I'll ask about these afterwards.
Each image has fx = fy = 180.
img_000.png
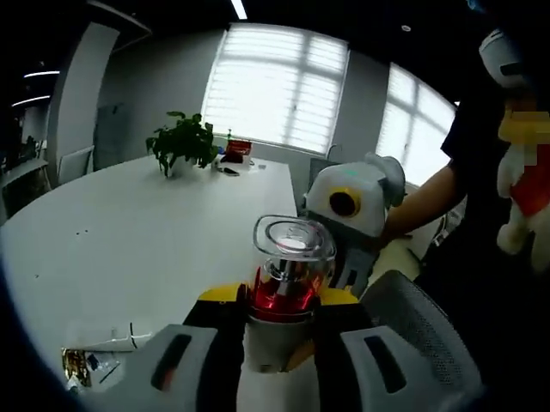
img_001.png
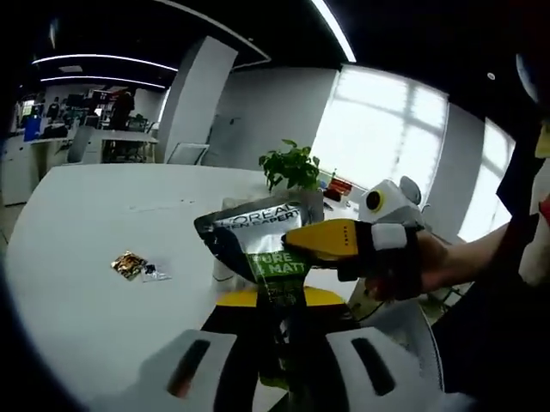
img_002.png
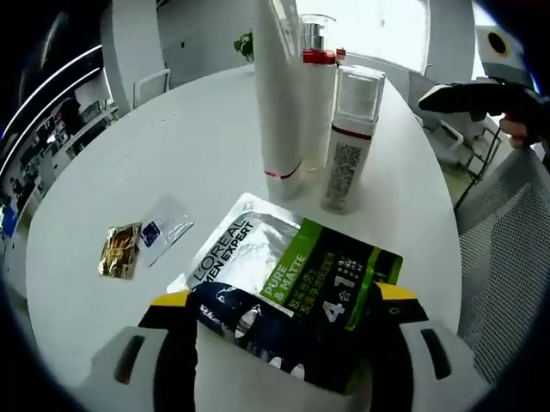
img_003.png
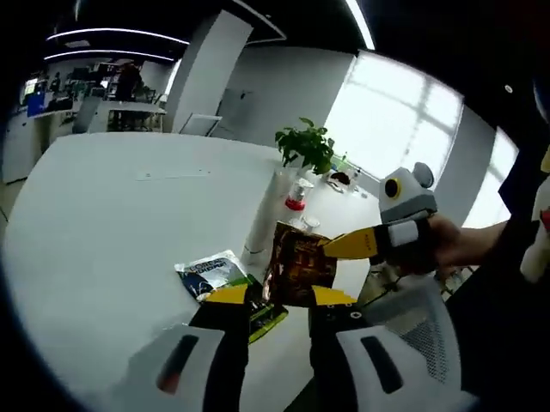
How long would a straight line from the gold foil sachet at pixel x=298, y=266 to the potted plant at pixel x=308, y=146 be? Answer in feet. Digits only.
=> 3.0
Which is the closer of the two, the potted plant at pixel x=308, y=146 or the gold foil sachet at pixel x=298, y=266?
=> gold foil sachet
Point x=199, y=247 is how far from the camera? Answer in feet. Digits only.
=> 1.0
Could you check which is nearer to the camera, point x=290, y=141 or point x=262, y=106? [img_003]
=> point x=290, y=141
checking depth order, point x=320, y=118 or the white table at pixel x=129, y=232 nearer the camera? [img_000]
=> white table at pixel x=129, y=232
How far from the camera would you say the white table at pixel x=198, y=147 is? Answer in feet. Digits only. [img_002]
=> 0.8
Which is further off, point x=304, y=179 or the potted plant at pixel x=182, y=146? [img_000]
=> point x=304, y=179
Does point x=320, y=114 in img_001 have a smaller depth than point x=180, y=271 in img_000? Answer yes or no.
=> No.
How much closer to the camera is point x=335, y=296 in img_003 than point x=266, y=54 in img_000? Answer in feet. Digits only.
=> 5.8
